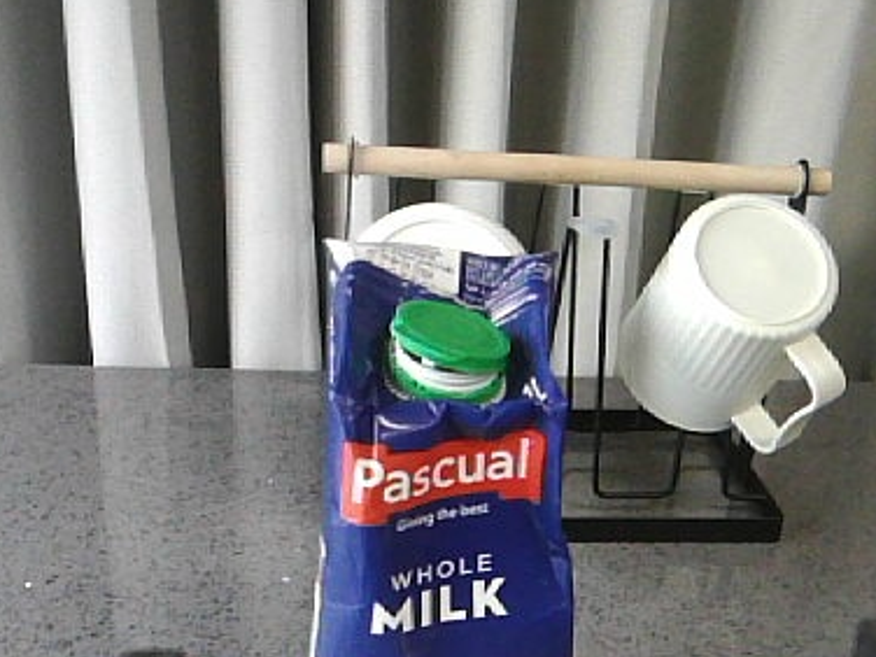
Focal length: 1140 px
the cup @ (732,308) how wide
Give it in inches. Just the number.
3.9

